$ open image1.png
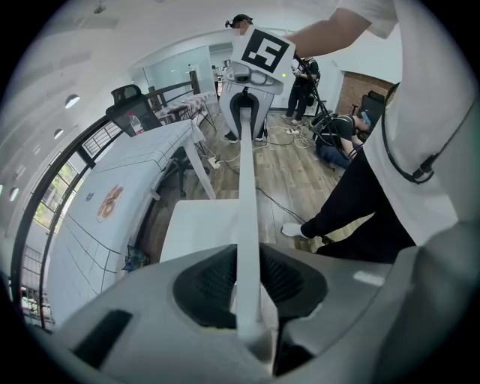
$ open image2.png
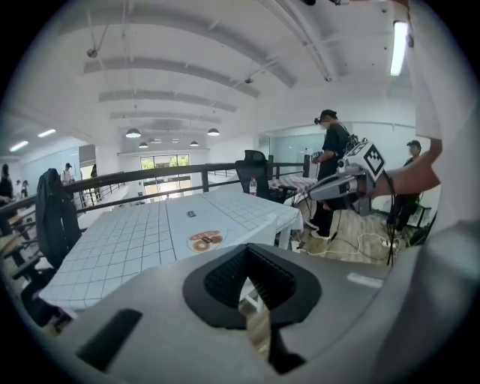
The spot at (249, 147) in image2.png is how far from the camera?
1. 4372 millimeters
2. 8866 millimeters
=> 1.
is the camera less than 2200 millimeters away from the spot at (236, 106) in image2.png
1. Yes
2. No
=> 2.
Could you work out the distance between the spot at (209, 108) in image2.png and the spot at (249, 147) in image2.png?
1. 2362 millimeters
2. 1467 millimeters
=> 1.
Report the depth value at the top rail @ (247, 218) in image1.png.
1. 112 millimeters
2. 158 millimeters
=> 1.
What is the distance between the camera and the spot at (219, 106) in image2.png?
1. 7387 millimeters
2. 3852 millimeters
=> 2.
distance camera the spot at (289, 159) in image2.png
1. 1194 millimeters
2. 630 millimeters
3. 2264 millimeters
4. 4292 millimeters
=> 4.
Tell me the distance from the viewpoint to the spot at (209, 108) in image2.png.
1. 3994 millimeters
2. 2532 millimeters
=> 1.
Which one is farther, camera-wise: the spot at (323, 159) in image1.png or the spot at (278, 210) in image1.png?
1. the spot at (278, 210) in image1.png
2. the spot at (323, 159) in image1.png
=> 2.
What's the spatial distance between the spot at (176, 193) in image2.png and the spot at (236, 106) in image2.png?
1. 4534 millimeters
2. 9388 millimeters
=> 1.
